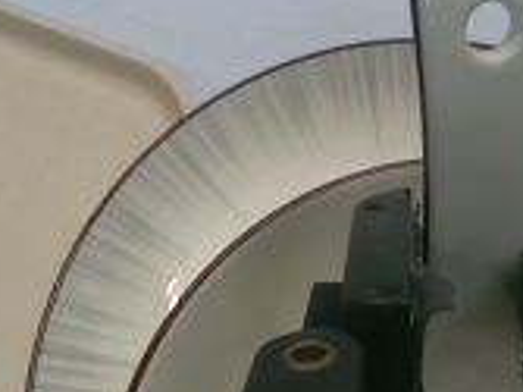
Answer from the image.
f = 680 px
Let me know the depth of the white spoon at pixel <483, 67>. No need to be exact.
Approximately 8 centimeters.
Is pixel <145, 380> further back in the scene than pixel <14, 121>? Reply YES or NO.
NO.
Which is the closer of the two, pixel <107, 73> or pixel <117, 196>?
Pixel <117, 196>.
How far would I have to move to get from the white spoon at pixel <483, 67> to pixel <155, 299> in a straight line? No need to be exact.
Approximately 13 centimeters.
